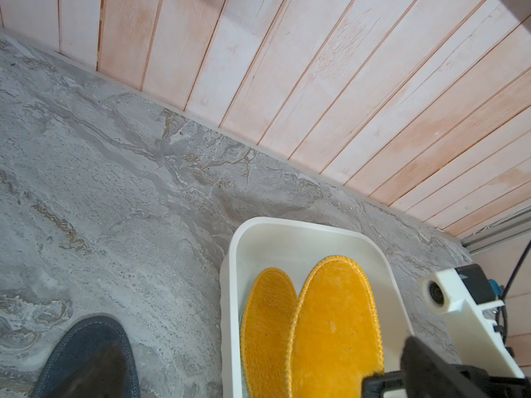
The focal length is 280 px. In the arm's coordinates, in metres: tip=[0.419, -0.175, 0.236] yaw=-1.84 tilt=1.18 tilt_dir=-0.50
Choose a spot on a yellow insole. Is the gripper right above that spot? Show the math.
Yellow insole: at (335, 349)
Going straight down, the gripper lands at: (144, 395)
Gap right in the picture ≈ 0.110 m
Gap up in the picture ≈ 0.022 m
Picture right, in the arm's axes = (cos(yaw), sin(yaw)) = (cos(-1.84), sin(-1.84)) = (-0.266, -0.964)
Picture up, in the arm's axes = (-sin(yaw), cos(yaw)) = (0.964, -0.266)
Move = gap right × picture right + gap up × picture up = 0.110 × (-0.266, -0.964) + 0.022 × (0.964, -0.266) = (-0.008, -0.112) m
New position = tip + move = (0.419, -0.175) + (-0.008, -0.112) = (0.411, -0.287) m
Distance to move = √((-0.008)² + (-0.112)²) = 0.112 m
Lined up (within 0.02 m)? 0.112 ≥ 0.02, so no
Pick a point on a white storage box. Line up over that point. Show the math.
White storage box: at (285, 244)
Going straight down, the gripper lands at: (144, 395)
Gap right in the picture ≈ 0.129 m
Gap up in the picture ≈ 0.152 m
Picture right, in the arm's axes = (cos(yaw), sin(yaw)) = (cos(-1.84), sin(-1.84)) = (-0.266, -0.964)
Picture up, in the arm's axes = (-sin(yaw), cos(yaw)) = (0.964, -0.266)
Move = gap right × picture right + gap up × picture up = 0.129 × (-0.266, -0.964) + 0.152 × (0.964, -0.266) = (0.112, -0.165) m
New position = tip + move = (0.419, -0.175) + (0.112, -0.165) = (0.531, -0.340) m
Distance to move = √(0.112² + (-0.165)²) = 0.199 m
Already lined up (within 0.02 m)? 0.199 ≥ 0.02, so no
